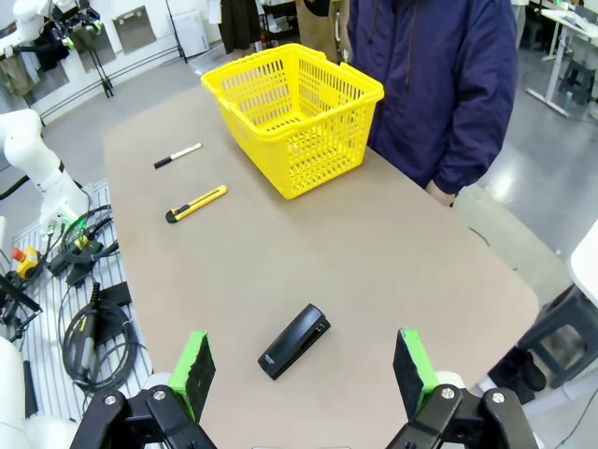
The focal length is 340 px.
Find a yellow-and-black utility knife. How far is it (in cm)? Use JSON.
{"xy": [197, 202], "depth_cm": 69.3}
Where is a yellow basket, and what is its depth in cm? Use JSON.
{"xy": [294, 112], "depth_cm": 85.7}
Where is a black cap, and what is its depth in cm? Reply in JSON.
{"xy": [163, 163], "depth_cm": 81.4}
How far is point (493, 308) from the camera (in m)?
0.474
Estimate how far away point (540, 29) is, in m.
3.123
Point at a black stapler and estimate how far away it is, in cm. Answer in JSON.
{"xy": [294, 340], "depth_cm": 44.6}
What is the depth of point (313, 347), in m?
0.481
